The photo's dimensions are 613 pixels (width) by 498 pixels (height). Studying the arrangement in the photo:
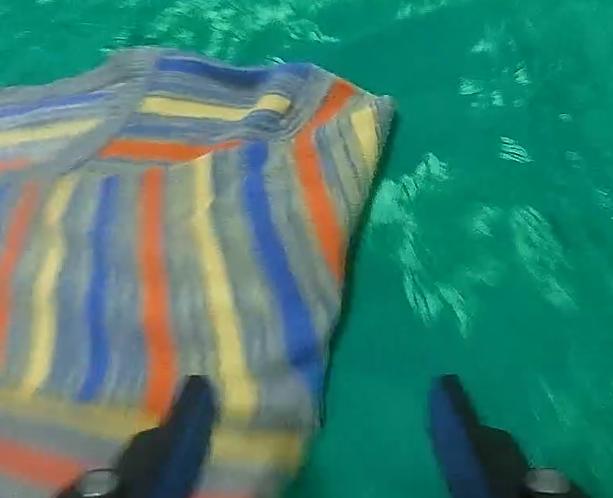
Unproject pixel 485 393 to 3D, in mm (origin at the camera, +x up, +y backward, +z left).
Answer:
(-50, -160, -63)

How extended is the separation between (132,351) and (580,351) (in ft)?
0.57

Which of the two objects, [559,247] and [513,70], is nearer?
[559,247]

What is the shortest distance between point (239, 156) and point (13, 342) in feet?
0.46

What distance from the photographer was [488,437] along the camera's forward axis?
9.1 centimetres

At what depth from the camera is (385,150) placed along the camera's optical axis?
224 mm

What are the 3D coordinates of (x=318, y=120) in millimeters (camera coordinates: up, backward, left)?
(63, -238, -6)

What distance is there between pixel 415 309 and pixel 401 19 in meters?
0.20

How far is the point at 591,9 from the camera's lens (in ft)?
0.86

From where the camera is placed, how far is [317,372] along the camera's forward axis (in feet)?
0.57

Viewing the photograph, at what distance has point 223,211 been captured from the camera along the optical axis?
221 mm

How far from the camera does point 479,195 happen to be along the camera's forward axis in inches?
7.96

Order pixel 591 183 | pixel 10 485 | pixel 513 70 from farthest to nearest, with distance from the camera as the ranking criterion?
1. pixel 513 70
2. pixel 591 183
3. pixel 10 485

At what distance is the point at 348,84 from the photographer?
248 mm

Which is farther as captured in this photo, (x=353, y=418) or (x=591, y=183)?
(x=591, y=183)

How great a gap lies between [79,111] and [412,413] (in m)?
0.26

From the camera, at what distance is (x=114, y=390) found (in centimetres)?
17.9

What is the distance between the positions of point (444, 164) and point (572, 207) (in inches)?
2.40

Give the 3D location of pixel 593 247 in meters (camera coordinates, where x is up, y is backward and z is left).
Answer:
(0.001, -0.178, -0.117)

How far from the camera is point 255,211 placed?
216 millimetres

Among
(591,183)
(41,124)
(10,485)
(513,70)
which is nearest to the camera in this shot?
(10,485)

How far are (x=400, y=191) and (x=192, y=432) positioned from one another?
5.65 inches

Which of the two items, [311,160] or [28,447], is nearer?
[28,447]
